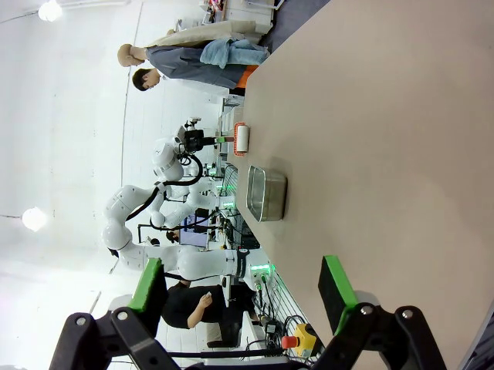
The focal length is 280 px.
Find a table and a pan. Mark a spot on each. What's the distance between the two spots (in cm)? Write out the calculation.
Table: at (370, 116), depth ~ 33.9 cm
Pan: at (266, 193), depth ~ 61.4 cm
Offset across the image ~ 16.3 cm
Depth offset = 61.4 - 33.9 = 27.5 cm
Total distance = sqrt(offset across the image**2 + depth offset**2) = sqrt(16.3**2 + 27.5**2) = 32.0 cm
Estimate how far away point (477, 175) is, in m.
0.179
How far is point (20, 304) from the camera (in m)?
2.514
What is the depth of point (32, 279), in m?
3.152
